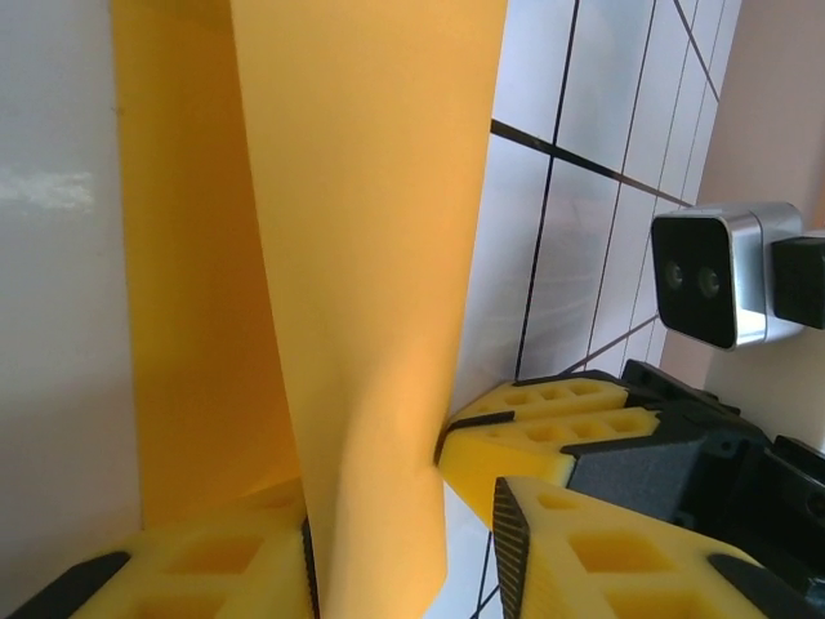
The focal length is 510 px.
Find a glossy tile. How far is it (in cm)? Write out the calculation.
Position in the image: (517, 168)
Endpoints: (484, 391), (519, 146)
Apparent size = √((519 - 484)² + (391 - 146)²) = 247 px
Physical size ≈ 8.4 cm
Depth = focal length × physical size / apparent size = 510 × 8.4 / 247 = 17.3 cm
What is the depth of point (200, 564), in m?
0.07
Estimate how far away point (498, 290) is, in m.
0.17
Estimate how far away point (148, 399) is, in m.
0.08
